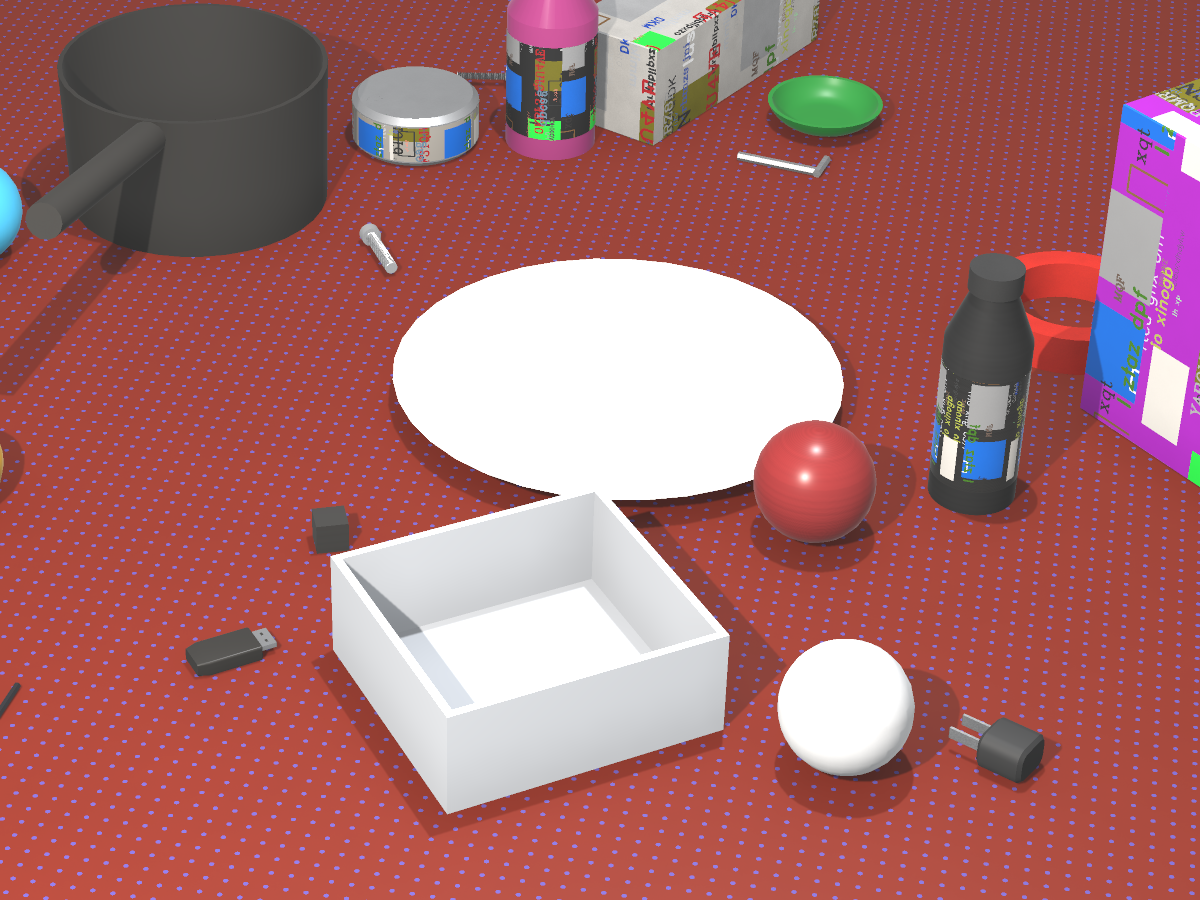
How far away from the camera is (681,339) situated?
1.77 meters

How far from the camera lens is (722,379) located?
1730 mm

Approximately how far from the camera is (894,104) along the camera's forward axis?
2.04 meters

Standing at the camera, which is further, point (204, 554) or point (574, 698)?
point (204, 554)

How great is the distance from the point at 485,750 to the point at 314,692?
0.12 metres

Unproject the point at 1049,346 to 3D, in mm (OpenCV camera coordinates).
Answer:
(268, -62, 1746)

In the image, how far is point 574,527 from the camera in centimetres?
153.8

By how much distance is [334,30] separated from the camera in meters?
2.11

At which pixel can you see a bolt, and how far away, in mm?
(377,246), 1838 mm

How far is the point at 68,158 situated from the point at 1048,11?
0.75m

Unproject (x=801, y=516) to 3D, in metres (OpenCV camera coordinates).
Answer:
(0.108, 0.036, 1.565)

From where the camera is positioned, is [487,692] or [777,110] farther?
[777,110]

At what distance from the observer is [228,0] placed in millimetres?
2150

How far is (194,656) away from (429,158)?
54.9 centimetres

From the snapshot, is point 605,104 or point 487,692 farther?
point 605,104

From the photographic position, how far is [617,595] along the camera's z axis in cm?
153.6

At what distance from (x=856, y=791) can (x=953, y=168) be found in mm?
653

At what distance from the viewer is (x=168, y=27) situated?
1926mm

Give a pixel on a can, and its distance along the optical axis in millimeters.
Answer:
(415, 116), 1930 millimeters
